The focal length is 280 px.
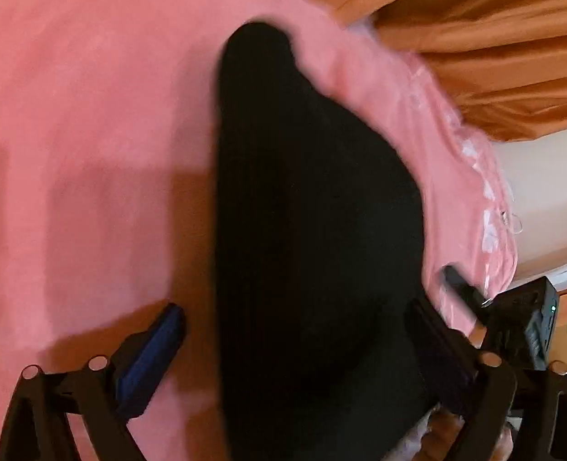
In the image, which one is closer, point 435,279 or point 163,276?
point 163,276

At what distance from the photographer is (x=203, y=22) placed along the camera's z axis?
150 mm

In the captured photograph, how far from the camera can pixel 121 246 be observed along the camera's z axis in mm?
95

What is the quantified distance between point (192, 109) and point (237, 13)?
126 millimetres

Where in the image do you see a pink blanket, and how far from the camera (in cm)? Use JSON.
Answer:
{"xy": [66, 131], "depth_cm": 8.5}

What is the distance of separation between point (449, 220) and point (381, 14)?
1.484ft

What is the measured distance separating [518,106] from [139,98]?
1304 mm

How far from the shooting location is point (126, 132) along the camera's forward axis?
10.5 cm

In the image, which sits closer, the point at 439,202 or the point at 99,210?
the point at 99,210

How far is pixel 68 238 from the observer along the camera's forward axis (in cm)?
8.1

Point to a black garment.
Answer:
(317, 245)

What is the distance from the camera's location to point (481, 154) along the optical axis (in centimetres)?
75.1

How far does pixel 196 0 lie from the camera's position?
150mm

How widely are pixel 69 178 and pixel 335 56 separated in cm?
29.6

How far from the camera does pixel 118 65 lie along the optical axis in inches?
4.12

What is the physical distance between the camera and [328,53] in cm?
26.1

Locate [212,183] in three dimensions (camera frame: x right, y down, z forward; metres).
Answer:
(-0.035, -0.022, 0.131)

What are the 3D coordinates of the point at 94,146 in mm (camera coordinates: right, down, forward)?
(-80, -35, 94)

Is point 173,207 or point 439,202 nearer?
point 173,207
